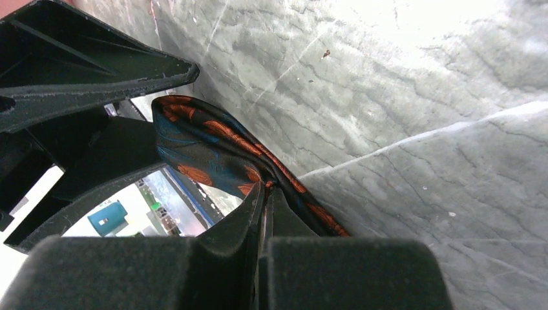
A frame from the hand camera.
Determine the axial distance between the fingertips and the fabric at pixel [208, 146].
Around 1.6 cm to go.
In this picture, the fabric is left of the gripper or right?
The answer is left.
